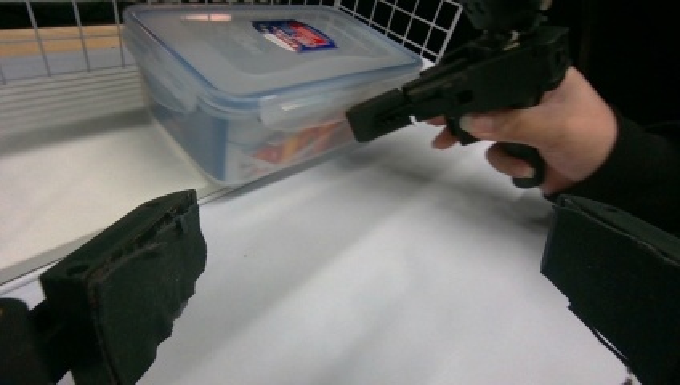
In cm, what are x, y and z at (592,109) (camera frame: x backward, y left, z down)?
(-22.5, -16.5, -5.4)

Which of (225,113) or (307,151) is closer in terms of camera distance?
(225,113)

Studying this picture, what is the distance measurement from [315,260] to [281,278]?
0.082 ft

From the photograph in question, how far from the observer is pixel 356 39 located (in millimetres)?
276

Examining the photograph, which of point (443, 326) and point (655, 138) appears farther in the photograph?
point (655, 138)

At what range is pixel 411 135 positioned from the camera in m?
0.36

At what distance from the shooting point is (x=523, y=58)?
0.20 metres

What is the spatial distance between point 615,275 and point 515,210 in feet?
0.85

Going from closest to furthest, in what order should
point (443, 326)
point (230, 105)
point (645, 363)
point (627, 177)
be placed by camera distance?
point (645, 363) < point (230, 105) < point (443, 326) < point (627, 177)

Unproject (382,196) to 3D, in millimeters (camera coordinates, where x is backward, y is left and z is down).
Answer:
(-280, -34, 3)

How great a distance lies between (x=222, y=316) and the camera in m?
0.18

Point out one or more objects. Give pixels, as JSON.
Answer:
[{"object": "clear plastic box", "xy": [265, 89]}]

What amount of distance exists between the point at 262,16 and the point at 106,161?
0.495 feet

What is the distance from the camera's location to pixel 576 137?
224 millimetres

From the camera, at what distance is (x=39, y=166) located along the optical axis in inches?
7.81

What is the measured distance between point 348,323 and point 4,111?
255 millimetres

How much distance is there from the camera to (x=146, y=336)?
0.216ft

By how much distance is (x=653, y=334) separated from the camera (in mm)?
64
